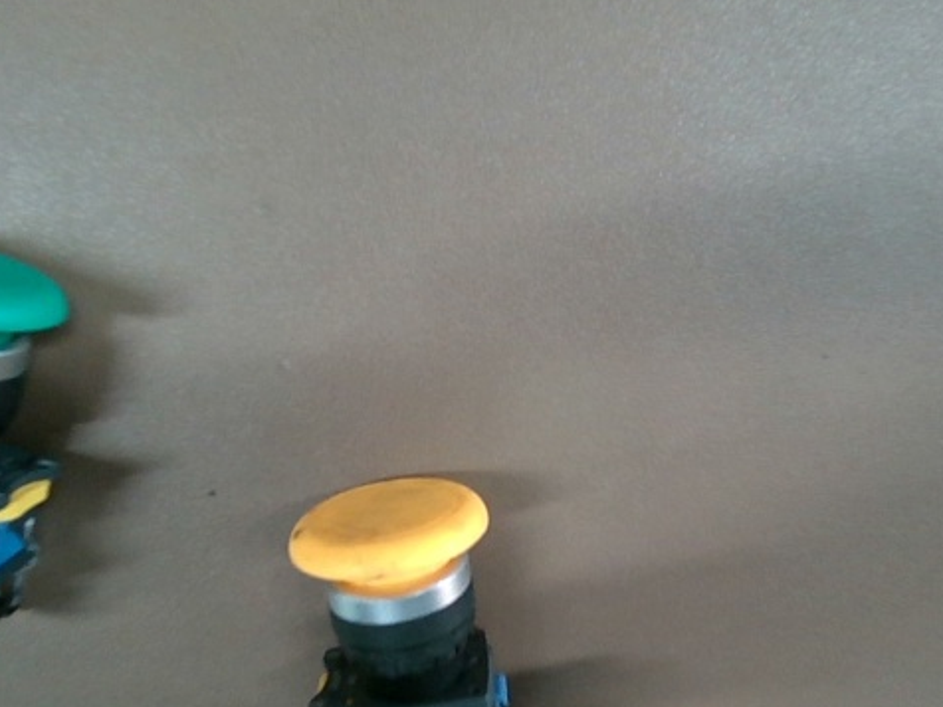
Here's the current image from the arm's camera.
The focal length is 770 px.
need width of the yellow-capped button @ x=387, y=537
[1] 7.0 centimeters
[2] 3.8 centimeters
2
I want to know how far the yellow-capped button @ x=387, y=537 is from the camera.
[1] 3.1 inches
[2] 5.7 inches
2
